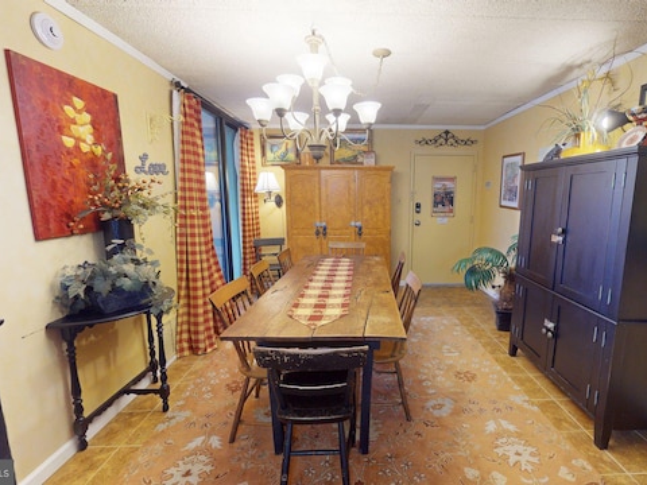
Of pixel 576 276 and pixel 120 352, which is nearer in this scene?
pixel 576 276

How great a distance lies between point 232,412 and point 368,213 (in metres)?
2.85

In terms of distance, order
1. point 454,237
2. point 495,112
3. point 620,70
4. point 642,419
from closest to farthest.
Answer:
point 642,419 → point 620,70 → point 495,112 → point 454,237

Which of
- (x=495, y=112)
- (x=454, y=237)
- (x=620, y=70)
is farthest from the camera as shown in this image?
(x=454, y=237)

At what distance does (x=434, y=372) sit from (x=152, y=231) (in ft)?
8.09

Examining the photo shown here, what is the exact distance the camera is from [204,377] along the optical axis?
2.75m

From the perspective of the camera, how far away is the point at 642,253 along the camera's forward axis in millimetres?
1487

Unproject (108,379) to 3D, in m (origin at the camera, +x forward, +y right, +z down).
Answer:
(2.33, -1.35, 0.88)

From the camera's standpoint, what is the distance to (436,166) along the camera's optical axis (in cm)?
472

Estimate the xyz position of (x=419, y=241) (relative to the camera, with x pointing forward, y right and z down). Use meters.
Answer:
(4.89, 1.51, -0.01)

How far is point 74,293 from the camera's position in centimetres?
186

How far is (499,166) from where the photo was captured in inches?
160

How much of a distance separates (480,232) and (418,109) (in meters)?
2.12

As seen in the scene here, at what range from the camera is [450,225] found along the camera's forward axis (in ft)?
15.8

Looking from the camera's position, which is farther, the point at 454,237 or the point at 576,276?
the point at 454,237

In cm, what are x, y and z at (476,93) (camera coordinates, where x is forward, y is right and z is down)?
(307, 153, -147)

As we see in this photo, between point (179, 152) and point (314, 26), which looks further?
point (179, 152)

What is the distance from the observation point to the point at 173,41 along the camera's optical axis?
7.56ft

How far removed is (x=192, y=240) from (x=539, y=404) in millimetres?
2986

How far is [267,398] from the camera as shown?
2399 mm

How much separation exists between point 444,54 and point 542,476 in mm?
2628

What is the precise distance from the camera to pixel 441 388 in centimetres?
234

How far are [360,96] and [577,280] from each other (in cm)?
261
